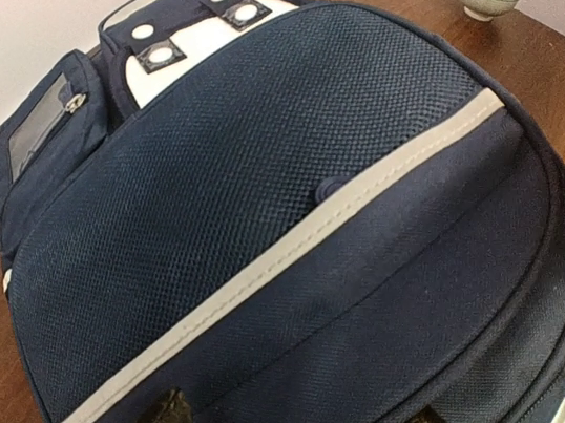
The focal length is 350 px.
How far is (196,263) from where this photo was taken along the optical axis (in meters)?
0.11

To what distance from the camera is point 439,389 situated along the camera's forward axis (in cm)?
7.6

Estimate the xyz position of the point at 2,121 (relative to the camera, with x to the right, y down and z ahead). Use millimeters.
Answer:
(-482, -161, 467)

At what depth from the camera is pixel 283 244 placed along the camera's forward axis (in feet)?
0.35

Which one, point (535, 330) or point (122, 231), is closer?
point (535, 330)

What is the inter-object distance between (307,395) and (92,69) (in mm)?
206

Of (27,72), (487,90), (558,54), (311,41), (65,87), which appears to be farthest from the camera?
(27,72)

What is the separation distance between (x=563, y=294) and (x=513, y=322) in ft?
0.07

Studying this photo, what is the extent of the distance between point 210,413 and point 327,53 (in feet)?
0.44

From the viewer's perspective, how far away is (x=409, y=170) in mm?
103

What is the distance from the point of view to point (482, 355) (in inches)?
3.31

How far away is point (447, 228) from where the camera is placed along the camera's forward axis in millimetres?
100

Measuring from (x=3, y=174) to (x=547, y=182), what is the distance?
0.28 m

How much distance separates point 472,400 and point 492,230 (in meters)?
0.05

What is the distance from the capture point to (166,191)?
0.13 metres

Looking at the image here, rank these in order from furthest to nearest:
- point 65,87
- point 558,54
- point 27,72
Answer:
point 27,72 → point 558,54 → point 65,87

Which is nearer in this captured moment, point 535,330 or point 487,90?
point 535,330

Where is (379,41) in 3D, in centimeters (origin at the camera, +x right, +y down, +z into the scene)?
(3.8, -6.8, 12.7)

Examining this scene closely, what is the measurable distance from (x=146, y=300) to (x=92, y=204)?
0.05 metres

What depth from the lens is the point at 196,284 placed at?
0.11 m

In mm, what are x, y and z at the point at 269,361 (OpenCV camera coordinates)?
(-4, 43, 96)

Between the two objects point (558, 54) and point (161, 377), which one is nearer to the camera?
point (161, 377)

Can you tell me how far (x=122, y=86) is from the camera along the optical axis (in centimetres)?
17.2
